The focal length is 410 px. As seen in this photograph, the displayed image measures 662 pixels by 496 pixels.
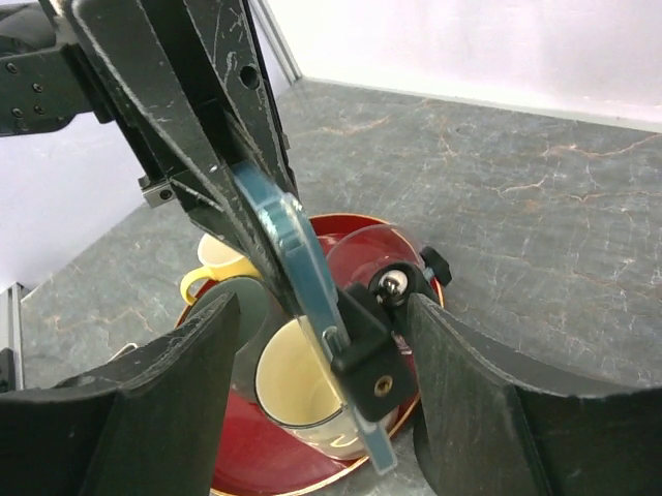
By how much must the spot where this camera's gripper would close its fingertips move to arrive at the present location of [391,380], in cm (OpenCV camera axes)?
(2.5, 2.8, 0.0)

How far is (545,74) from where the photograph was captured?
48.7cm

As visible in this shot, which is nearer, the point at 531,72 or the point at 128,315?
the point at 531,72

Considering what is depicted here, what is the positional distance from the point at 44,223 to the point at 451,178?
751 mm

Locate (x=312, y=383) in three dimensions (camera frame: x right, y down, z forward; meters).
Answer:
(-0.014, 0.114, 0.343)

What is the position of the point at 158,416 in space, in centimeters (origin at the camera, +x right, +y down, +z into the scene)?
(-3.3, 3.3, 7.8)

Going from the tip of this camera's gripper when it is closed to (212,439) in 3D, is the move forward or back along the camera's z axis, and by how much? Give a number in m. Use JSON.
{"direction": "back", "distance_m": 0.035}

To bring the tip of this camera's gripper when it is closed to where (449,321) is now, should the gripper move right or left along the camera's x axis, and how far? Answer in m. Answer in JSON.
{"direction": "right", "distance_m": 0.036}

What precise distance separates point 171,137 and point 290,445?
0.279 meters

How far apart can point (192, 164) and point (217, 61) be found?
40 mm

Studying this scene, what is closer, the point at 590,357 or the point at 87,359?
the point at 590,357

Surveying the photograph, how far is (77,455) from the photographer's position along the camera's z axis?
5.6cm

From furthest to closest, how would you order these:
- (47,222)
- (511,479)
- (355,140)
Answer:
1. (47,222)
2. (355,140)
3. (511,479)

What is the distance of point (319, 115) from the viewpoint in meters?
0.733

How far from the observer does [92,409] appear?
56 mm

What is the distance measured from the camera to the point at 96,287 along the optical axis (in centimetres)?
64.8

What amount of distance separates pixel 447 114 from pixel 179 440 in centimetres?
57.2

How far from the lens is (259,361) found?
298 mm

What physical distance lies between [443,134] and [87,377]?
537 millimetres

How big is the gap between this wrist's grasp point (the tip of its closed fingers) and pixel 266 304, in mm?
195

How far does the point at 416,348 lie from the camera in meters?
0.136

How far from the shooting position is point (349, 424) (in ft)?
0.866

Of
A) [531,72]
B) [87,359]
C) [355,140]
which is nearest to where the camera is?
[531,72]

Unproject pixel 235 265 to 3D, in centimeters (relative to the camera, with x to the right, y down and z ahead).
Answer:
(-8.5, 1.4, 36.7)

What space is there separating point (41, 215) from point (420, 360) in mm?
862

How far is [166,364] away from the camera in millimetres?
86

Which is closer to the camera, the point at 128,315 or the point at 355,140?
the point at 128,315
